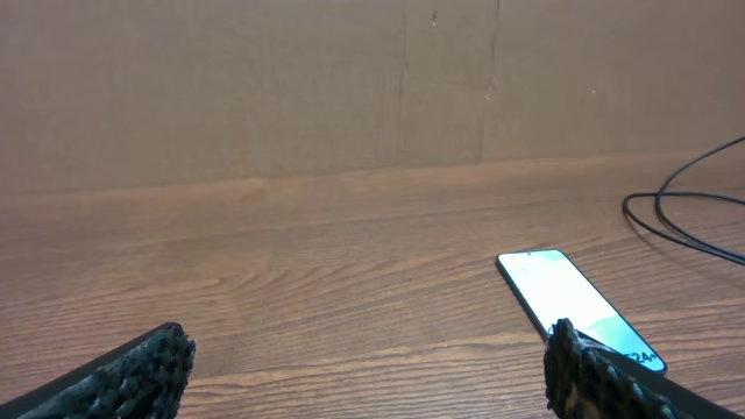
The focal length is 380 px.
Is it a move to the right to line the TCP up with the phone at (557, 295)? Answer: Yep.
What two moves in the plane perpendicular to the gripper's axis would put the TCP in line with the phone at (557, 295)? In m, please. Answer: 0.17 to the right; 0.15 down
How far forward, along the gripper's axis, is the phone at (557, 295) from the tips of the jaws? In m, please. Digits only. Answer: 0.21
